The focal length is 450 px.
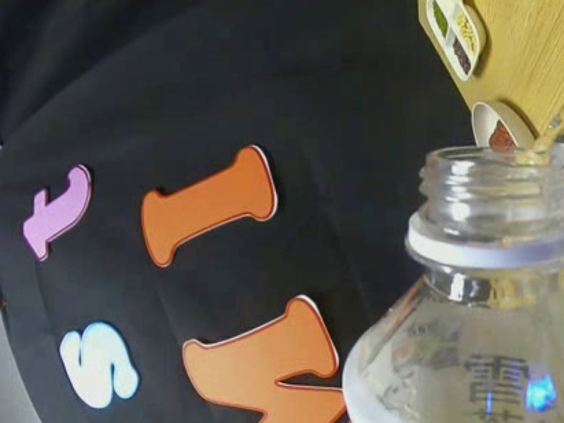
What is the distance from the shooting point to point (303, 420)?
0.72m

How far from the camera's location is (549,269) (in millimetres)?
68

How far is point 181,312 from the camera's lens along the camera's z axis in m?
0.87

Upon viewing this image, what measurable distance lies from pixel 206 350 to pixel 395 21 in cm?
83.4

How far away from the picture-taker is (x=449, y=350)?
74mm

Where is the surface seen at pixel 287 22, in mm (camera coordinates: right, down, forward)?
(-33, -488, 961)

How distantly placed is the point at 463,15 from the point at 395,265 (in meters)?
0.47

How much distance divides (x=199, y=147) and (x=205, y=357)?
473 millimetres

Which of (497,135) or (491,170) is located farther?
(497,135)

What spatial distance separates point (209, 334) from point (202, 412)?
0.18 m

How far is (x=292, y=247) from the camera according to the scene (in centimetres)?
81.3

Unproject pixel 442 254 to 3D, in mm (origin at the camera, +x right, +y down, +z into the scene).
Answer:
(28, 9, 74)

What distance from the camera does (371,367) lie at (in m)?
0.09

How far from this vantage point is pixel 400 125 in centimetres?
79.9

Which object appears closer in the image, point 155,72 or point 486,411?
point 486,411

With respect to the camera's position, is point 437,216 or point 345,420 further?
point 345,420

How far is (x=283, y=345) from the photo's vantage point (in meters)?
0.77

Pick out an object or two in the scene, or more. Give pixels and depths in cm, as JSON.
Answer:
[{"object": "bottle", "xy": [486, 383], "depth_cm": 6.6}]
